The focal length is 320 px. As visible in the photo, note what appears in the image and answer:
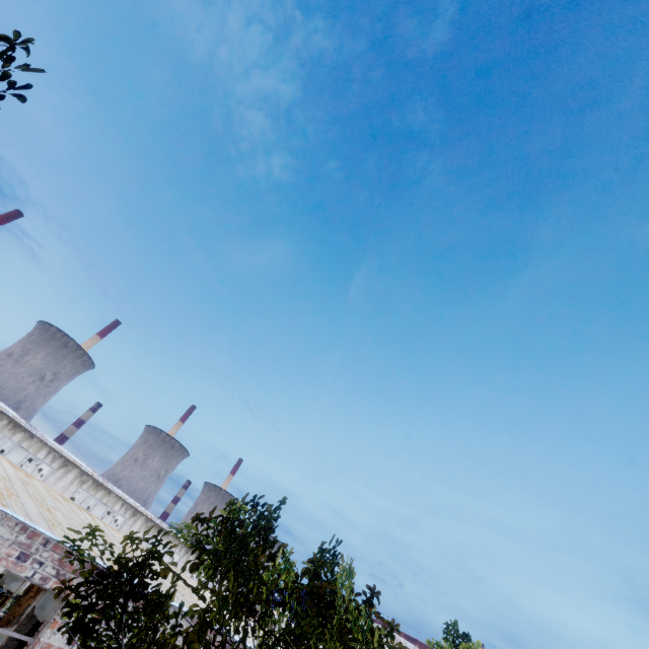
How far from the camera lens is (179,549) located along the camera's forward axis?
108 ft

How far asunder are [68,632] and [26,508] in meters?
4.78

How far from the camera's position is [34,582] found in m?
7.03

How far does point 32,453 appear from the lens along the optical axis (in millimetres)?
23953

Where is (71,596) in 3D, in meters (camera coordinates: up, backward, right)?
(-6.25, -7.45, -5.81)

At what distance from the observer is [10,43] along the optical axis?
6.89 feet

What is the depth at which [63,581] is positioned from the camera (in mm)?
5105

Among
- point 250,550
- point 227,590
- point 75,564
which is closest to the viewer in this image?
point 227,590

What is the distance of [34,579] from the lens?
6941 millimetres

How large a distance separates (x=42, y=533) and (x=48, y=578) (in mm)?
1010

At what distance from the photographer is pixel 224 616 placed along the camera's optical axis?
6.28 meters

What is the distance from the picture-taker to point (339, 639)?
5.29 meters

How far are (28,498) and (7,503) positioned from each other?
1.94m

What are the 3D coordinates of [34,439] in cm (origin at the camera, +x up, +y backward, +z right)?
(-853, -2405, -2145)

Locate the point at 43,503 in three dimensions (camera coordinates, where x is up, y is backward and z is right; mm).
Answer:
(-5003, -9070, -7866)

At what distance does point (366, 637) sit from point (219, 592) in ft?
8.19

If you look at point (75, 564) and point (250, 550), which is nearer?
point (250, 550)

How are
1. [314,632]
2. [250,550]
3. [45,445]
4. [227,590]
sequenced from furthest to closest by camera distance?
[45,445] → [250,550] → [227,590] → [314,632]

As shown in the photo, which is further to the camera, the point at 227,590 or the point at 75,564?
the point at 75,564

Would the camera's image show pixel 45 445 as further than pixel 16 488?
Yes

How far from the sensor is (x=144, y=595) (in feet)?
15.6

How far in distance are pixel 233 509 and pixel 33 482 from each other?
8.36 metres

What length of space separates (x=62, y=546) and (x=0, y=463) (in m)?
4.53
